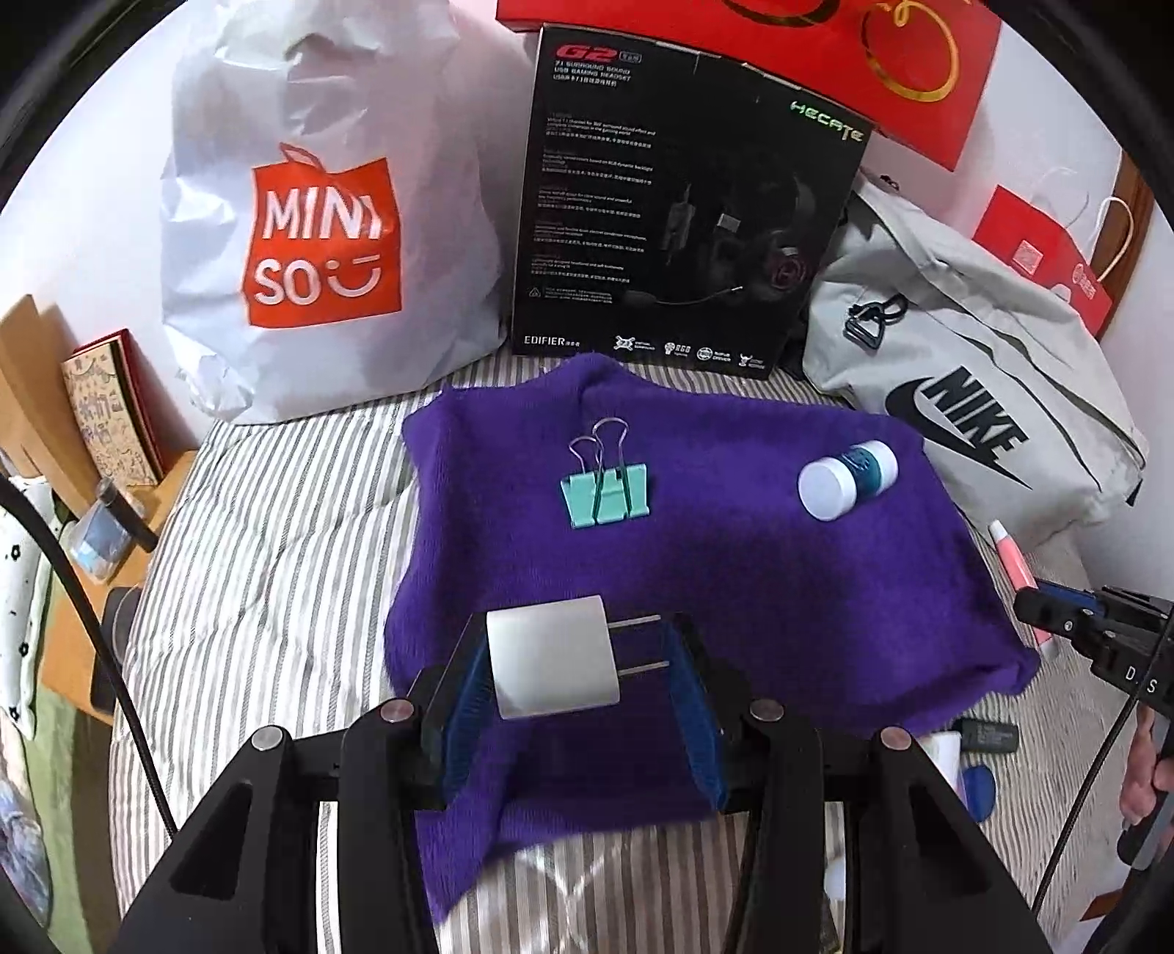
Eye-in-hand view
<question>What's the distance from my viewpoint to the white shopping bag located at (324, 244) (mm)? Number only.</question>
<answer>149</answer>
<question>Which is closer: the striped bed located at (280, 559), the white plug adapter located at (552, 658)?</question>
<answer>white plug adapter</answer>
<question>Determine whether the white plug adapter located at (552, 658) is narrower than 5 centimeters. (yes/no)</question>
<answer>yes</answer>
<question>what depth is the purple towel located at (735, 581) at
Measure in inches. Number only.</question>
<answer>8.6</answer>
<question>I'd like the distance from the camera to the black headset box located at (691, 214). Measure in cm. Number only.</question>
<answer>22.7</answer>
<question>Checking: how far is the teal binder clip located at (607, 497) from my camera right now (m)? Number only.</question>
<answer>0.224</answer>
